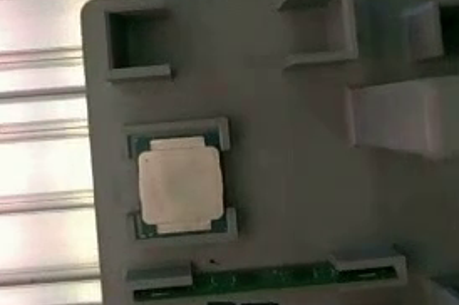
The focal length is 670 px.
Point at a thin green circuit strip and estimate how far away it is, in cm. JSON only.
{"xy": [228, 282], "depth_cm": 35.2}
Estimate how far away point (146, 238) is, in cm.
34.9
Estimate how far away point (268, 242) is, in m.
0.362
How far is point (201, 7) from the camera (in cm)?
36.6
